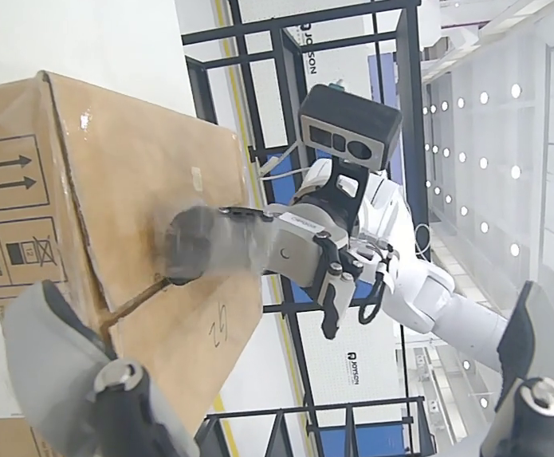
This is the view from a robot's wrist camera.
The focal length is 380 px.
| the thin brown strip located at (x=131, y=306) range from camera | 0.8 feet. |
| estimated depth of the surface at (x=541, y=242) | 16.8 feet. |
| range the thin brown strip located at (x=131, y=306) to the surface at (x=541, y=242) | 20.7 feet. |
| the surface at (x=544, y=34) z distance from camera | 16.2 feet. |
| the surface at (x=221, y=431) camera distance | 6.6 feet. |
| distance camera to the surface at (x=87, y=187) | 0.7 feet. |
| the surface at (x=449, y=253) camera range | 20.9 feet. |
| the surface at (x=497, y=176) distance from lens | 19.1 feet. |
